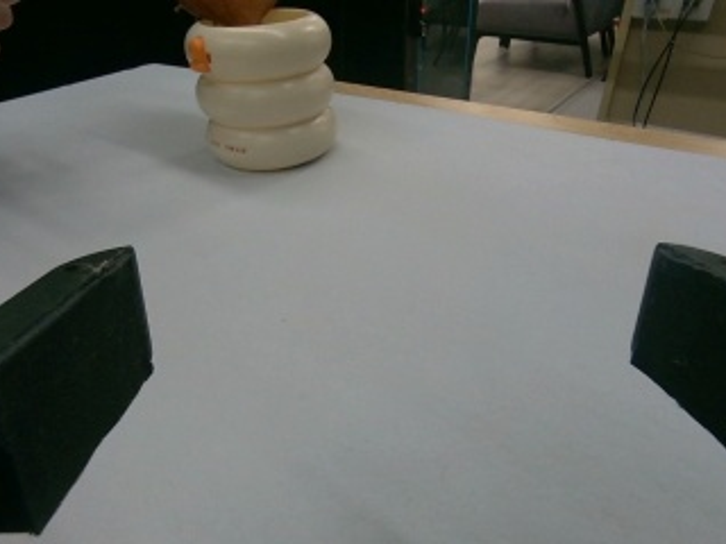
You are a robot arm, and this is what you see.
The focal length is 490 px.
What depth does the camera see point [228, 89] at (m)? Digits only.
0.333
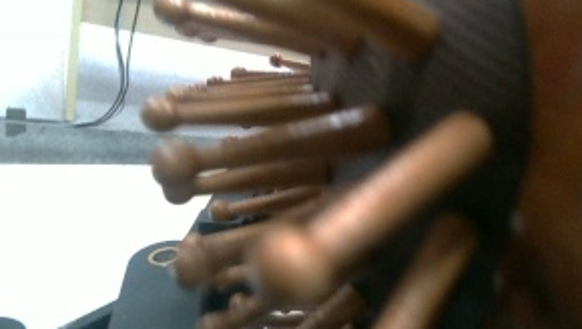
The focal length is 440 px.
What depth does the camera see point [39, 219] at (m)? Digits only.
0.272
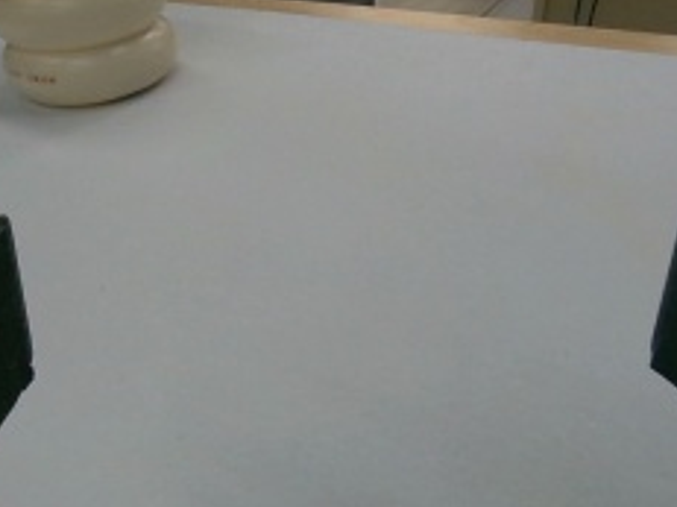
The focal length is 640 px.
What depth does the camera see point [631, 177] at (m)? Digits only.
0.276
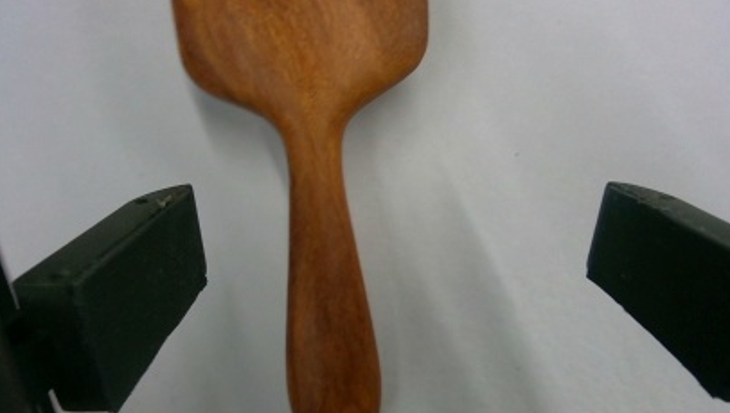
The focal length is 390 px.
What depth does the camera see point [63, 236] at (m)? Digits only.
0.147
